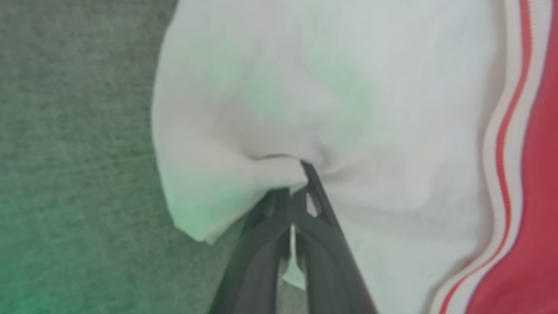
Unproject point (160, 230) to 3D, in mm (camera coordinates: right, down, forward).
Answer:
(-31, 19, 93)

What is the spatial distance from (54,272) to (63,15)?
5.9cm

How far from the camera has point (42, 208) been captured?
0.080 metres

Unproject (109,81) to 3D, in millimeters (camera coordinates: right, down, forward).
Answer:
(-38, -17, 78)

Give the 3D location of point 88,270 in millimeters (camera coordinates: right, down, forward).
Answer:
(-47, 28, 90)

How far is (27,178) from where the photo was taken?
0.251 ft

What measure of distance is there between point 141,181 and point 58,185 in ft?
0.058

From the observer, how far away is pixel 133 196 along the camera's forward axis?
8.9cm

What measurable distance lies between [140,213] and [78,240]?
0.015 meters

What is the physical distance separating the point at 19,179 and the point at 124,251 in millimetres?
30

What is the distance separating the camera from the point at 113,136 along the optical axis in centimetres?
8.2

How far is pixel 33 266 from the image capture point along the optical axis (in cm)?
8.4

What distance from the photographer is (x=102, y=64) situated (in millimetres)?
76

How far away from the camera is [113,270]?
0.093 meters

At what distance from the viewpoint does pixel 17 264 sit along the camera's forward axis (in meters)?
0.081

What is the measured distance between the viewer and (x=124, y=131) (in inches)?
3.25
